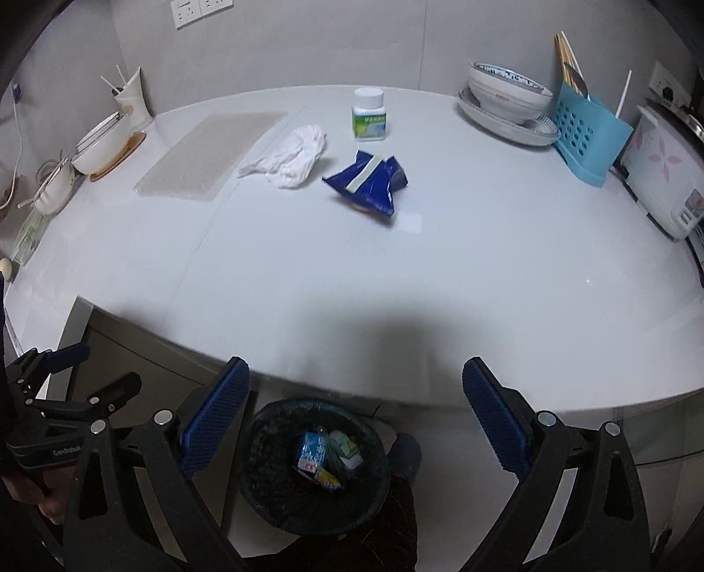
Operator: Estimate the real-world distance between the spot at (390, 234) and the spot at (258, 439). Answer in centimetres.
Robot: approx. 45.3 centimetres
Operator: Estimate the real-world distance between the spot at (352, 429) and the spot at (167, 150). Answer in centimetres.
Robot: approx. 62.3 centimetres
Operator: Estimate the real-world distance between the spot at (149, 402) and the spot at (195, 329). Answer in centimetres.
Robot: approx. 38.5 centimetres
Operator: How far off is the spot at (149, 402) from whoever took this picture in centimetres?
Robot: approx. 37.9 centimetres
